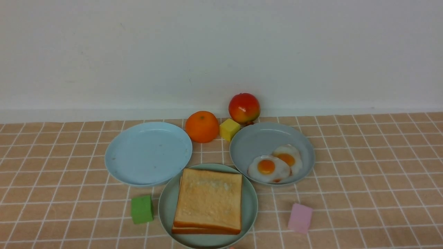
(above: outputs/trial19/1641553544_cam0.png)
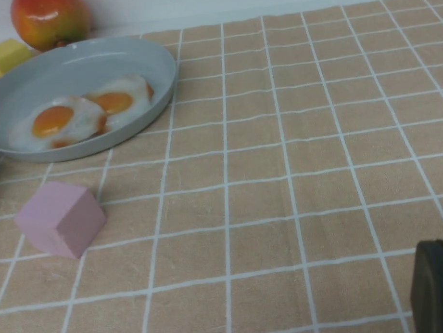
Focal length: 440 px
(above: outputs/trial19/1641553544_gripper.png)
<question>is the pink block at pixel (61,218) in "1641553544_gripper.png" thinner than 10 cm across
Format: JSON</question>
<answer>{"estimate": true}</answer>
